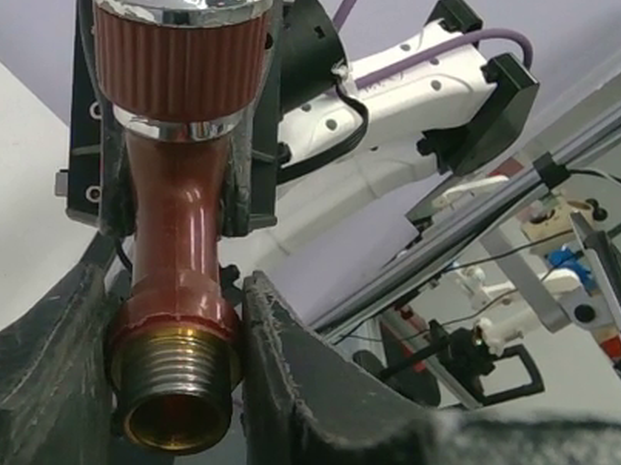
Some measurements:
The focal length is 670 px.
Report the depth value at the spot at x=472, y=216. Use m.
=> 0.879 metres
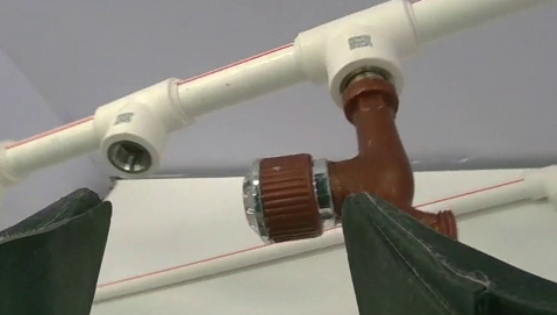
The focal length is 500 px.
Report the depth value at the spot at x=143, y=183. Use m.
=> 0.981 metres
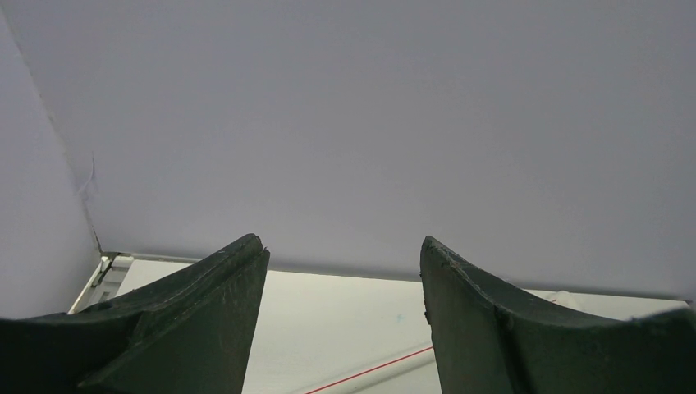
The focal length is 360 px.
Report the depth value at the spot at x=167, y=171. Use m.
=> 0.479 metres
